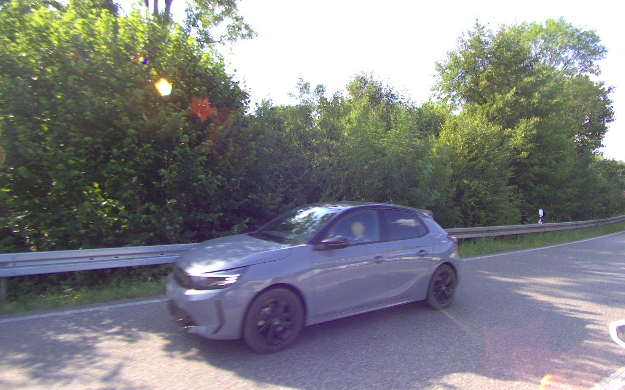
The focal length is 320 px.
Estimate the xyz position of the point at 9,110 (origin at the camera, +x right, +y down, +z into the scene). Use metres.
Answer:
(-4.98, -1.36, 5.23)

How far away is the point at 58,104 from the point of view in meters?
5.36

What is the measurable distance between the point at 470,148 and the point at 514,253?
564cm

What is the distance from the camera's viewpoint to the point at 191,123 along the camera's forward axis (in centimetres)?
651

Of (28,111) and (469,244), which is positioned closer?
(469,244)

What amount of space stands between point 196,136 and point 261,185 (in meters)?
1.87

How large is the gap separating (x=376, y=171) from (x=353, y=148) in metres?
1.01

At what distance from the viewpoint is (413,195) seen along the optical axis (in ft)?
33.5

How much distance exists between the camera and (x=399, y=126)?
32.7 ft

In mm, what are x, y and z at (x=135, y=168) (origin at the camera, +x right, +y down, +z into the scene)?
(-3389, -527, 6061)

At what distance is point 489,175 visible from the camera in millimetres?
13130

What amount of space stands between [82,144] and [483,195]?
13.1 meters

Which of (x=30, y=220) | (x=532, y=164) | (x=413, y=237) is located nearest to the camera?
(x=413, y=237)

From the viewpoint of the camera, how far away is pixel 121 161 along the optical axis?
18.9 feet

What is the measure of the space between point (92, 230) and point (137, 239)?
2.48 feet

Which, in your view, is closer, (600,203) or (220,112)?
(220,112)

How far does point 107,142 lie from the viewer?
18.7 feet

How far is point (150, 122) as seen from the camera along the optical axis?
5.69m

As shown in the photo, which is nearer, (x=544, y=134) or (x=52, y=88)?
(x=52, y=88)

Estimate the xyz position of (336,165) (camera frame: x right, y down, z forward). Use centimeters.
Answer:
(71, -101, 1047)

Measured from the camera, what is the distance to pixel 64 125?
5.43 meters

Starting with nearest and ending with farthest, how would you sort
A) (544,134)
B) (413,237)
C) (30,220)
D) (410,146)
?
(413,237), (30,220), (410,146), (544,134)

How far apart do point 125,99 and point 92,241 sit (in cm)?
264
